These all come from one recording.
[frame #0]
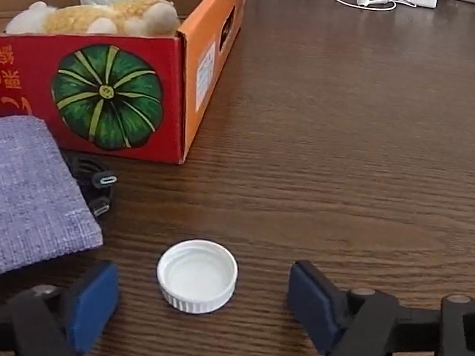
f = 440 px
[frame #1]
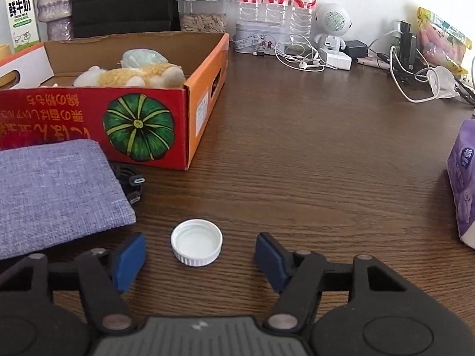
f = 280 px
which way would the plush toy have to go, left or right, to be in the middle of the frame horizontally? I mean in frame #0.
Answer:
Right.
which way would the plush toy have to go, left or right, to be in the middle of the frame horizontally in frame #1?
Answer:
Right.
